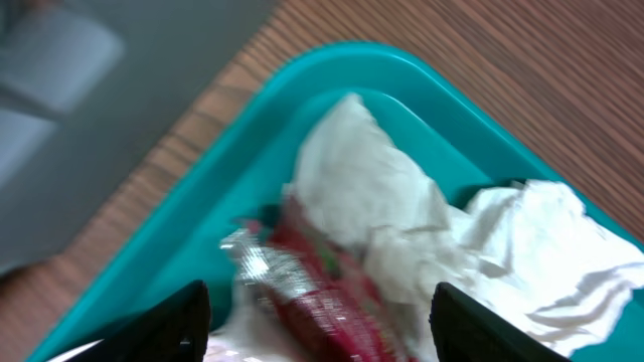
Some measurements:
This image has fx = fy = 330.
Pushing the teal tray at (461,147) leftward: does that bring it nearer the image centre?
1. no
2. yes
2
If the image were cropped to keep only x < width / 2, would the part of the teal tray at (461,147) be cut out?
1. yes
2. no
1
